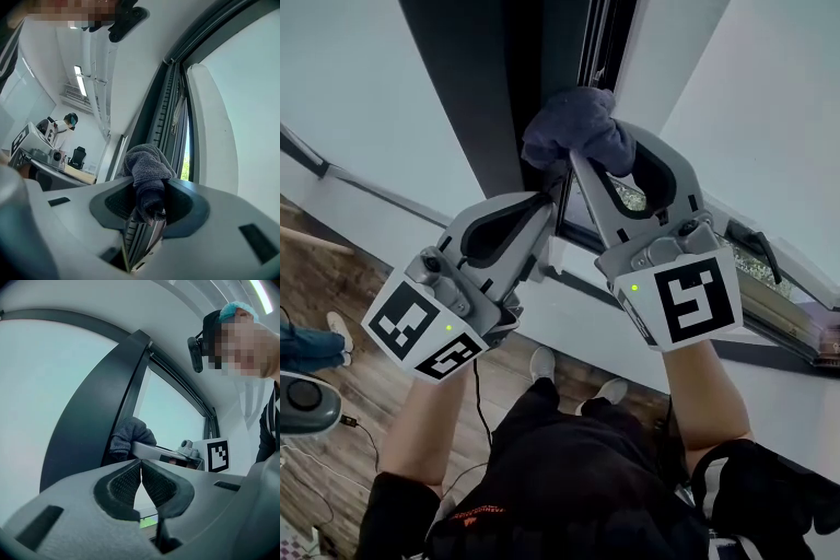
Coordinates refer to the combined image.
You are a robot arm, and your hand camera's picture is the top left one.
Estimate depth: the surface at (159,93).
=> 202 mm.
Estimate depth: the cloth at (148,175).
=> 84 mm.
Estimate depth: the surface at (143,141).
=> 167 mm.
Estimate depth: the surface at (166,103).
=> 180 mm.
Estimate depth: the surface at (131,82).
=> 519 mm.
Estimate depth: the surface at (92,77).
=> 814 mm.
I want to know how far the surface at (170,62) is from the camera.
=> 232 mm.
